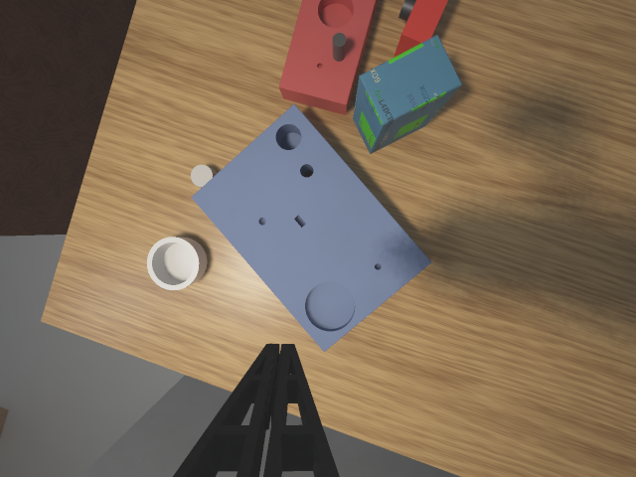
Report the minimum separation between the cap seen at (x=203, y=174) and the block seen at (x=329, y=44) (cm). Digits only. 9.4
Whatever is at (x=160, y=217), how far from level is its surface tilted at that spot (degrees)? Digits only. 0
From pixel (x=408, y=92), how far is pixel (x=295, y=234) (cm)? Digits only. 13.6
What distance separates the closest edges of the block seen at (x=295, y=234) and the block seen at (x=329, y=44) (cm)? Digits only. 1.3
